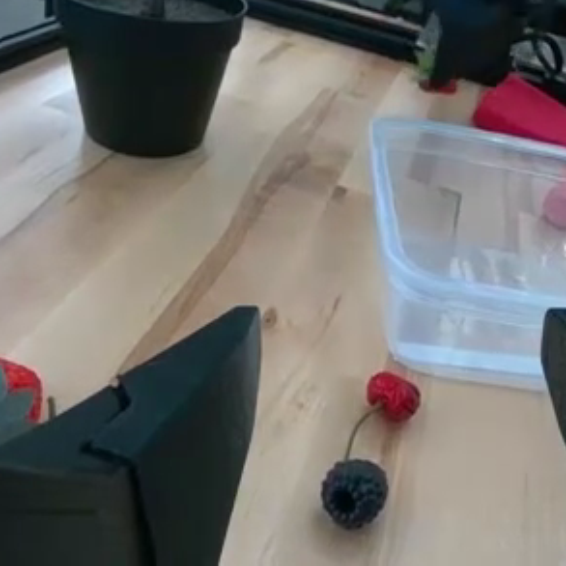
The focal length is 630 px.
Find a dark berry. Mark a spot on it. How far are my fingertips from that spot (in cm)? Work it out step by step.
Where the fingertips would meet: pixel (405, 335), depth ≈ 11.0 cm
Dark berry: pixel (356, 485), depth ≈ 22.7 cm
Forward = object depth − fingertip depth = 22.7 − 11.0 = 11.7 cm
Right of the fingertips ≈ -0.7 cm
Down from the fingertips ≈ 7.6 cm
Straight-line distance = √(forward² + right² + down²) = √(11.7² + (-0.7)² + 7.6²) = 14.0 cm
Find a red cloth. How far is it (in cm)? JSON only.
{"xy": [520, 111], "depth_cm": 64.2}
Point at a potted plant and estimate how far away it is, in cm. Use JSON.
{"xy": [151, 22], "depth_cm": 35.3}
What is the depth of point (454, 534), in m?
0.23
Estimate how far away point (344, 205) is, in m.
0.42
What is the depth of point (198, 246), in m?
0.35
